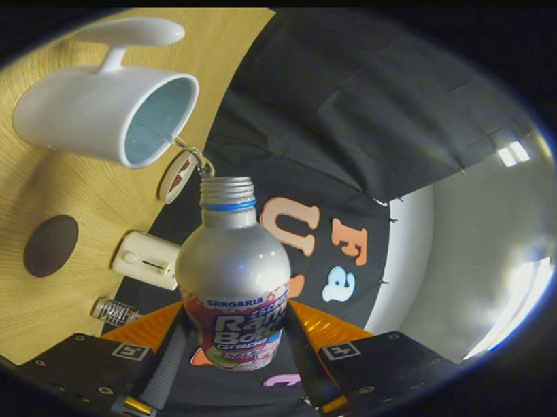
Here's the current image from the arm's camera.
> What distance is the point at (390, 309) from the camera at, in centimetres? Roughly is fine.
Approximately 154 cm.
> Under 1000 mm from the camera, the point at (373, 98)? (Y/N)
Y.
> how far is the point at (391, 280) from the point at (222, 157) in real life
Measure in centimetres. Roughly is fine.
Approximately 162 cm.
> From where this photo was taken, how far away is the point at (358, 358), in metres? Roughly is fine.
Approximately 0.07 m.
